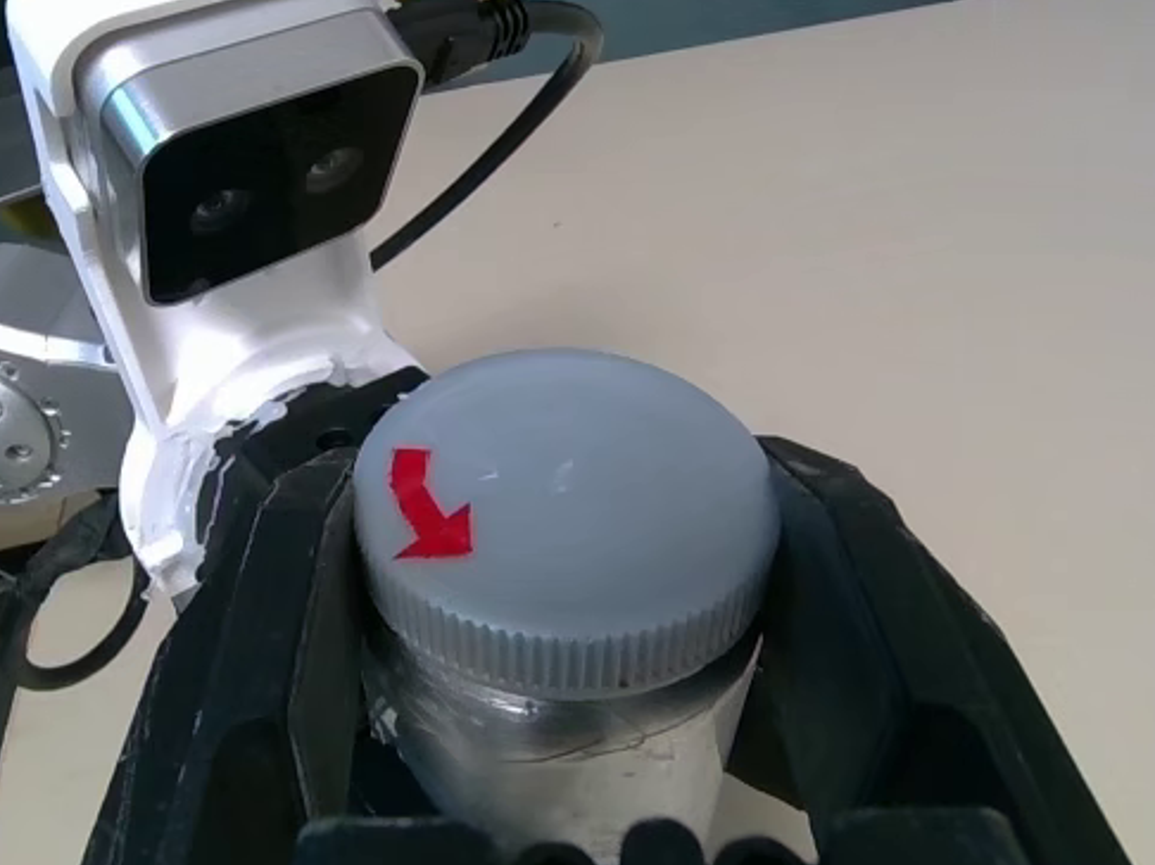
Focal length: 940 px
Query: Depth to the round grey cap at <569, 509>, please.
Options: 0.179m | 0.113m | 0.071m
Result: 0.113m
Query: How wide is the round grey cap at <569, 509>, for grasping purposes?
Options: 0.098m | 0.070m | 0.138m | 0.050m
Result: 0.050m
